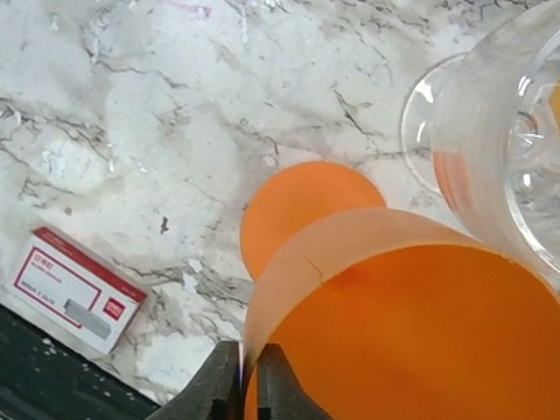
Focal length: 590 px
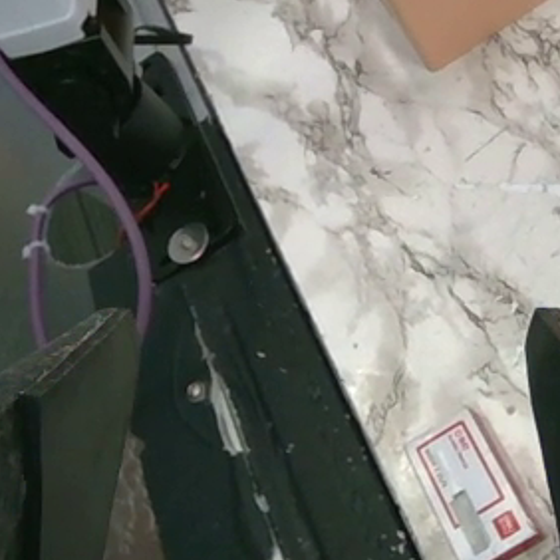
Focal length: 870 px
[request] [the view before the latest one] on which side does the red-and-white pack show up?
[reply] left
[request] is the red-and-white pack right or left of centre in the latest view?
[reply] right
